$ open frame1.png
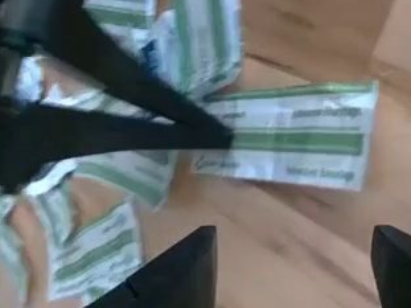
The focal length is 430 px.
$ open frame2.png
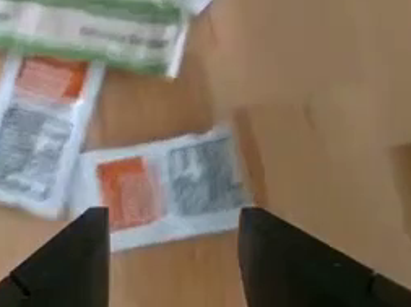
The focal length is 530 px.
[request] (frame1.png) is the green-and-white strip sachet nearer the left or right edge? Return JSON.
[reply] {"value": "right"}
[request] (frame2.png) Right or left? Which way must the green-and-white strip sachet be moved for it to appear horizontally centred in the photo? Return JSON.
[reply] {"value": "right"}
